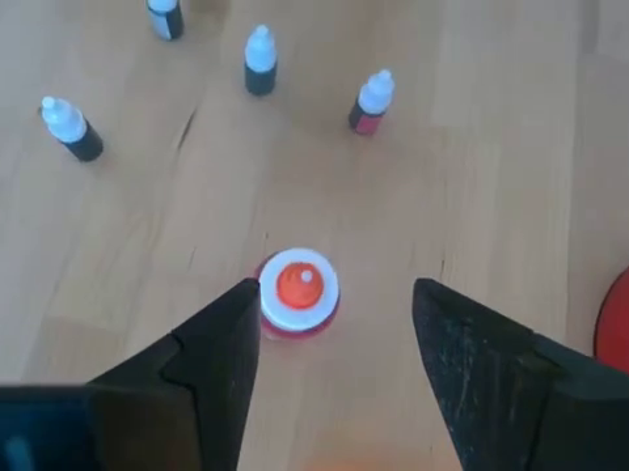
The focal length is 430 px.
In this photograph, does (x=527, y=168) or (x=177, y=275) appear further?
(x=527, y=168)

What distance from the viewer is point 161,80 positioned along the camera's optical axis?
25.9cm

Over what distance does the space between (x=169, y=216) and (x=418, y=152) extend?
0.510 feet

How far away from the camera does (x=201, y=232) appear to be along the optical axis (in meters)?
0.239

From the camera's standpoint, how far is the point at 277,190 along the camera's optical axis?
9.89 inches

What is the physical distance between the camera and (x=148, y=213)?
238 millimetres

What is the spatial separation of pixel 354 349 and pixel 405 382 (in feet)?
0.106

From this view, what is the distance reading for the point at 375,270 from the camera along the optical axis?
0.246 m

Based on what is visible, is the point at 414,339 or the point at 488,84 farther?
the point at 488,84

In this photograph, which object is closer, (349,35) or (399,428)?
(399,428)

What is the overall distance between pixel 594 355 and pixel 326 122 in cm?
20.6

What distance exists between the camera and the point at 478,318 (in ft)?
0.273

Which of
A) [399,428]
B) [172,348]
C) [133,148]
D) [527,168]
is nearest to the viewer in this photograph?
[172,348]

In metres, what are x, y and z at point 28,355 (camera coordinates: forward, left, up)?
(0.210, 0.148, -0.062)

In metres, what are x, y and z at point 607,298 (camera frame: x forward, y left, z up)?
(0.254, -0.170, -0.037)

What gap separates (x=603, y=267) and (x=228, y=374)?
26.0 cm

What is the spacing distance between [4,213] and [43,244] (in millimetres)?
29

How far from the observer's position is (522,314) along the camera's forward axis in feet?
0.815

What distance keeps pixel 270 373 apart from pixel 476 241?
0.465ft

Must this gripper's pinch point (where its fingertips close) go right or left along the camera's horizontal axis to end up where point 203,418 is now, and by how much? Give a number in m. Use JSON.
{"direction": "left", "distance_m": 0.024}

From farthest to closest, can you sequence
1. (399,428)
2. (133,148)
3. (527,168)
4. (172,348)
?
(527,168)
(133,148)
(399,428)
(172,348)

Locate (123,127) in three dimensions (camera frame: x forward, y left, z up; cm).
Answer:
(24.9, 11.4, 6.5)

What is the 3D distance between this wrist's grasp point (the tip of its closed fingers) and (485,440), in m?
0.045

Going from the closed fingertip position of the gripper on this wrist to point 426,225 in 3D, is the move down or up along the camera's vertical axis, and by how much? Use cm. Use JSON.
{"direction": "up", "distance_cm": 2.4}

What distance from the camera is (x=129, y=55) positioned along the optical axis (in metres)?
0.261

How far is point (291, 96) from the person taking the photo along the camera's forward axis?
0.267 m

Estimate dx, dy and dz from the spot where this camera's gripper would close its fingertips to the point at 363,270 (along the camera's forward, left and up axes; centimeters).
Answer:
(13.5, -2.3, -0.1)
